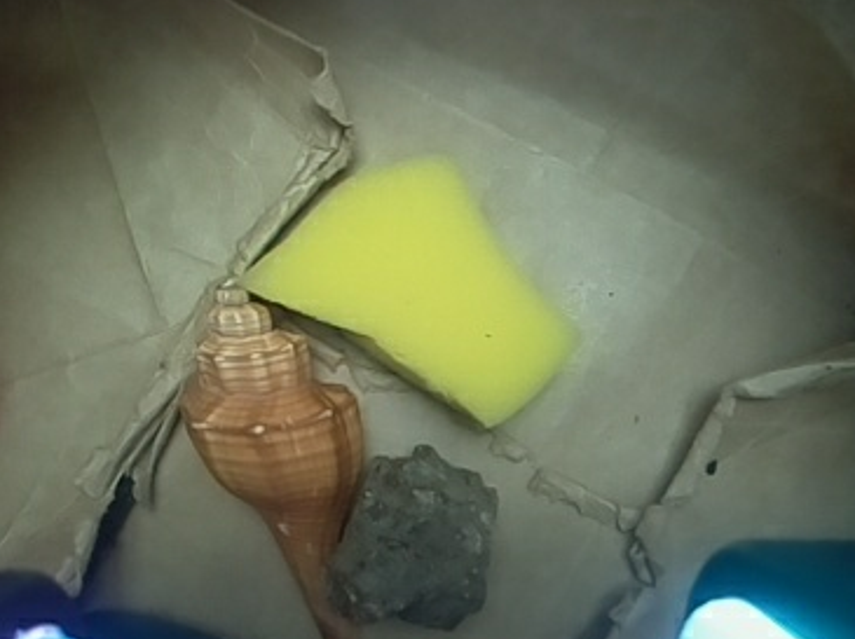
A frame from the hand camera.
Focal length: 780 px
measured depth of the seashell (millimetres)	145
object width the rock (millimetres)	28
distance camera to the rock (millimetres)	147
